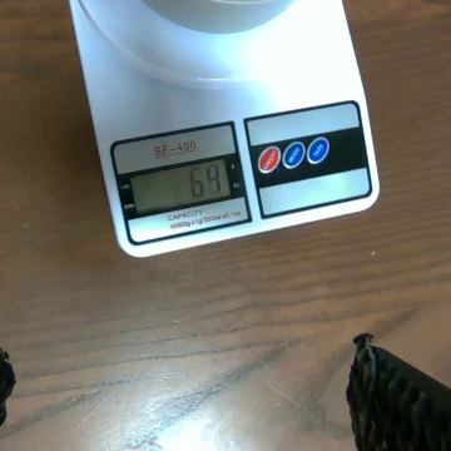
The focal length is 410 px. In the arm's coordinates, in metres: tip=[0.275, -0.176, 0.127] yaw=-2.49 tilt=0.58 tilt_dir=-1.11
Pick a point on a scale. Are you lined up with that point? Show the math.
Scale: pixel (217, 107)
Where the gripper would land: (152, 313)
Gap right in the picture ~ 0.031 m
Gap up in the picture ~ 0.111 m
Picture right, in the arm's axes = (cos(yaw), sin(yaw)) = (cos(-2.49), sin(-2.49)) = (-0.795, -0.606)
Picture up, in the arm's axes = (-sin(yaw), cos(yaw)) = (0.606, -0.795)
Move = gap right * picture right + gap up * picture up = 0.031 * (-0.795, -0.606) + 0.111 * (0.606, -0.795) = (0.043, -0.107) m
Target = tip + move = (0.275, -0.176) + (0.043, -0.107) = (0.318, -0.283) m
Length of the move = sqrt(0.043**2 + (-0.107)**2) = 0.115 m
Lined up (within 0.02 m)? 0.115 >= 0.02, so no
